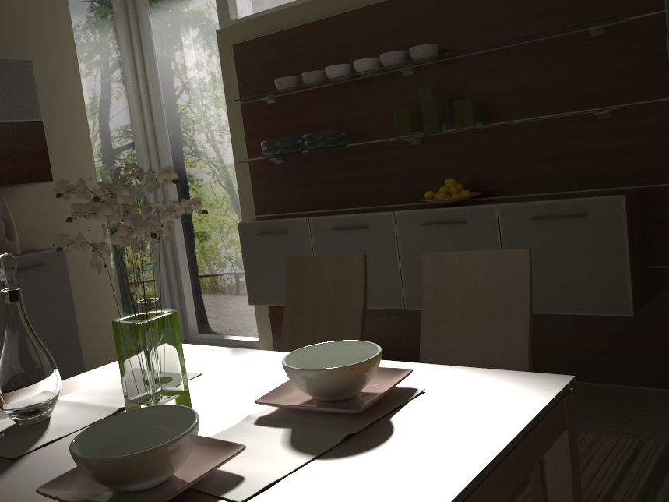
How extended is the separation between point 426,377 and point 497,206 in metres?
2.00

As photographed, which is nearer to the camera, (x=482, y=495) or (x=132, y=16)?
(x=482, y=495)

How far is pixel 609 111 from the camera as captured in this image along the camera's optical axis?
3299 millimetres

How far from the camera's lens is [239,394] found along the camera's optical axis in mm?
1752

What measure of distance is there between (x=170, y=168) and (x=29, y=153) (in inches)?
129

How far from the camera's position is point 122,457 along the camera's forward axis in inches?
45.3

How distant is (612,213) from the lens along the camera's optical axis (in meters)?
3.20

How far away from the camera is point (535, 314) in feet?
12.7

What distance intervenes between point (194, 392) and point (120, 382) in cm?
30

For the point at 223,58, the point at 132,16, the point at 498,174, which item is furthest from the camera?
the point at 132,16

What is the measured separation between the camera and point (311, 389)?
4.99 feet

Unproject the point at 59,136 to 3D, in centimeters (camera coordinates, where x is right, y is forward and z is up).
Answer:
(-197, 493, 82)

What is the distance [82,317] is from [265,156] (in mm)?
1867

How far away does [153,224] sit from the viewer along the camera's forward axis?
150 cm

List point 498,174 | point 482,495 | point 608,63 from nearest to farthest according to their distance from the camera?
point 482,495 < point 608,63 < point 498,174

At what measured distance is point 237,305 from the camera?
548cm

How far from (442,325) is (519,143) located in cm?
189

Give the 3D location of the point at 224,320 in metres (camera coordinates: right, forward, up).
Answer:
(-0.89, 5.60, -0.57)

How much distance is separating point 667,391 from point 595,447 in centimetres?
78

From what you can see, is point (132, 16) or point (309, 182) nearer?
point (309, 182)

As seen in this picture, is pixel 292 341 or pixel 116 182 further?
pixel 292 341

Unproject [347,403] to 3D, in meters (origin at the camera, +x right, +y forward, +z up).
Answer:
(0.03, 1.55, -0.34)

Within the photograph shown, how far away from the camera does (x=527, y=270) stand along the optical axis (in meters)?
2.06
